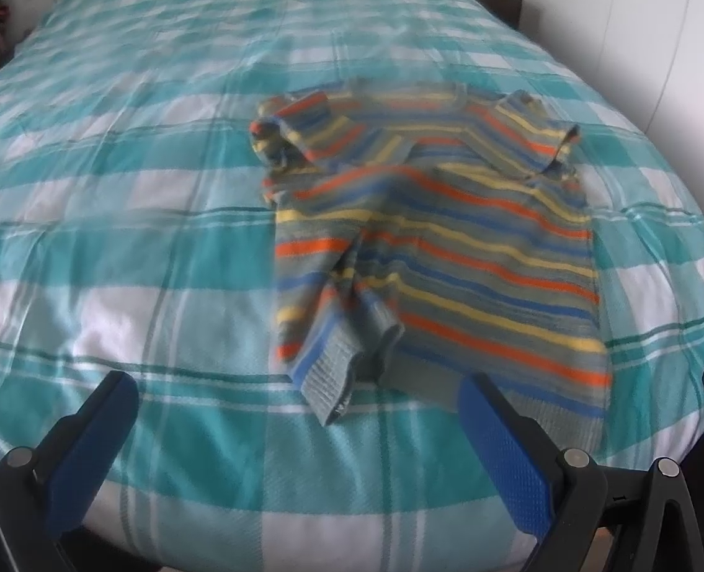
Tell me how far into the scene pixel (573, 392) sits, measured from the camera. (in inches) No need to be exact.
Answer: 10 in
For this image, determine the depth of pixel (428, 384). (in inches) No need to be exact.
Answer: 10 in
Depth estimate for pixel (458, 472), please. (in inches) No need to be exact.
Answer: 9 in
Compared to pixel (342, 271), how much farther from the lens is pixel (620, 187)? (in inches) No need to be exact.
Answer: 5 in
Could you estimate how far pixel (25, 401) is from the camera? (in inches) No need to be exact.
Answer: 8 in
Need depth of pixel (438, 435) from the camera. (in inches) No need to be exact.
Answer: 9 in
How far is pixel (620, 187) from pixel (25, 401)? (in inches) No need to be exact.
Answer: 27 in
